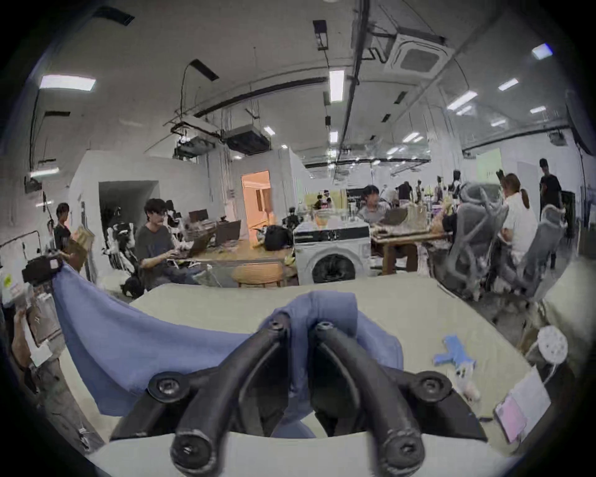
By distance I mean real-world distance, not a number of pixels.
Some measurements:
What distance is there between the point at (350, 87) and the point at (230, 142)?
approx. 3.75 m
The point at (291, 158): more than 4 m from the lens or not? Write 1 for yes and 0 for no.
1
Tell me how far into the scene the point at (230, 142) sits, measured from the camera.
approx. 4.70 m
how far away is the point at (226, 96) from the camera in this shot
approx. 3.85 m
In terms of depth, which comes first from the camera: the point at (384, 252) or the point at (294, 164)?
the point at (384, 252)
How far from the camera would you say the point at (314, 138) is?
approx. 7.39 m
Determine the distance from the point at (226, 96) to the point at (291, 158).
approx. 3.19 m
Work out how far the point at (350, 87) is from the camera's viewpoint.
approx. 2.90 m
